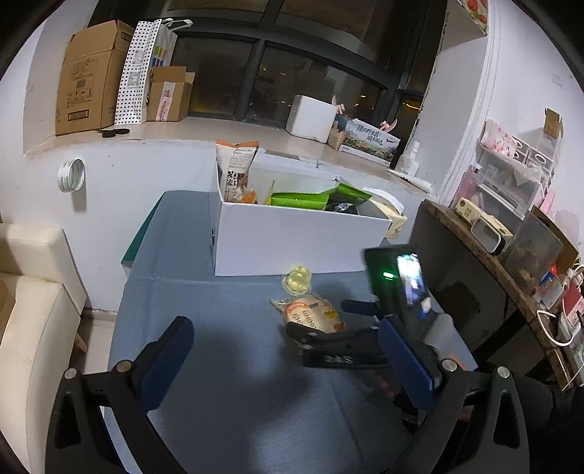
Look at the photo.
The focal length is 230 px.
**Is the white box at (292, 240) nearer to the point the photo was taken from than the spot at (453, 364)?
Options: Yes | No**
No

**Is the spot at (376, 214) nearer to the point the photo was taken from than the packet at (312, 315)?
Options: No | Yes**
No

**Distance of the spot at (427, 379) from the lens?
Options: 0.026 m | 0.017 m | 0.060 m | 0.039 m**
0.060 m

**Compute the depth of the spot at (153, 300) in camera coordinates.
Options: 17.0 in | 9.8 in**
9.8 in

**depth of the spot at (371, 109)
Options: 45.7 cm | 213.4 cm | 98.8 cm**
98.8 cm

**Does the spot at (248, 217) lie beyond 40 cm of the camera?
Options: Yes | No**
No

